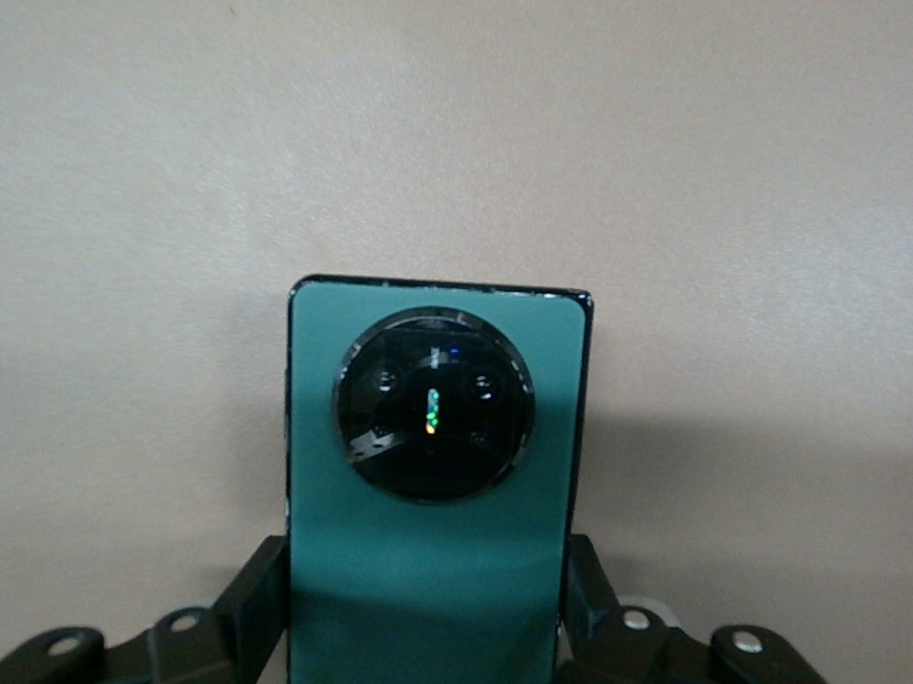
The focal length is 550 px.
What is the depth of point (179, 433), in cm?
16.0
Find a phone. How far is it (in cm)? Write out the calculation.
Position in the image: (435, 392)
Edges: (287, 478), (574, 485)
Size in pixels = √((574 - 287)² + (485 - 478)²) = 287 px
Real size ≈ 6.8 cm
Depth = focal length · real size / size in pixels = 550 · 6.8 / 287 = 13.0 cm
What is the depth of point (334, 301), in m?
0.125
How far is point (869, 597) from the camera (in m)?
0.177
